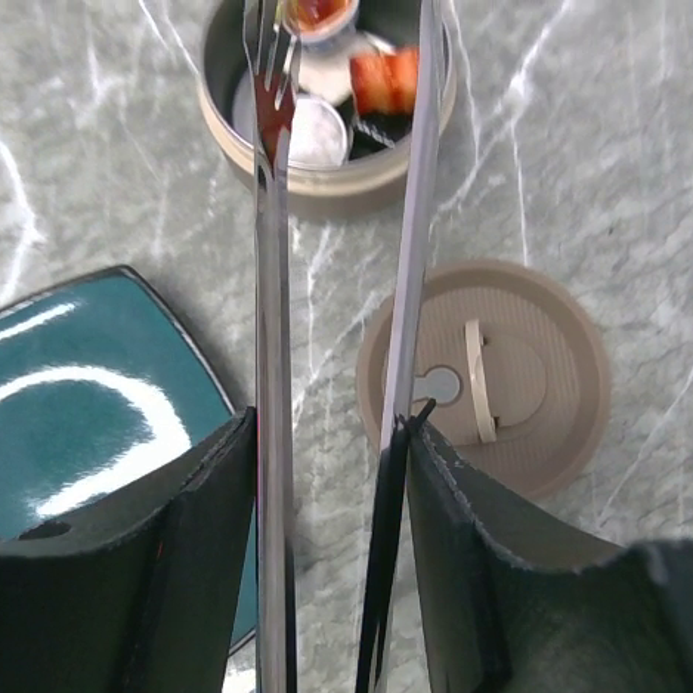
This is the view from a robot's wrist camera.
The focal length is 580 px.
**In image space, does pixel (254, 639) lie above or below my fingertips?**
Below.

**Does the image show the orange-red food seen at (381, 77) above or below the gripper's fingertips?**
Above.

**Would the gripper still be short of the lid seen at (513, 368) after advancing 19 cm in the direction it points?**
No.

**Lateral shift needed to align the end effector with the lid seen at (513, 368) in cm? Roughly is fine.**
Right 8 cm.

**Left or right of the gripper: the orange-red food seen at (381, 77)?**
Right.

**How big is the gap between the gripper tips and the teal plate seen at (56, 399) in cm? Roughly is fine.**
17 cm.

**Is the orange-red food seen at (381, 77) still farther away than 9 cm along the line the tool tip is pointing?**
Yes.

